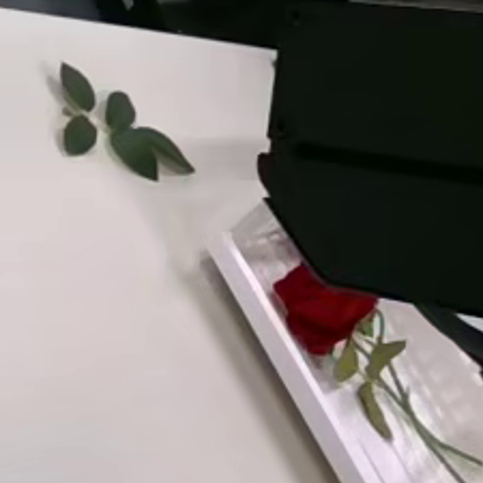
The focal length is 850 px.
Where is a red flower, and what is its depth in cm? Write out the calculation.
Pixel: (314, 314)
Endpoints: (290, 273), (350, 333)
Size in pixels = sqrt((350 - 290)^2 + (333 - 273)^2) = 85 px
True size: about 7.8 cm
Depth = focal length * true size / size in pixels = 850 * 7.8 / 85 = 78.0 cm
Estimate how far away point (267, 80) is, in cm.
103.5
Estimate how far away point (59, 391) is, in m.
0.544
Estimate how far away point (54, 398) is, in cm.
53.9
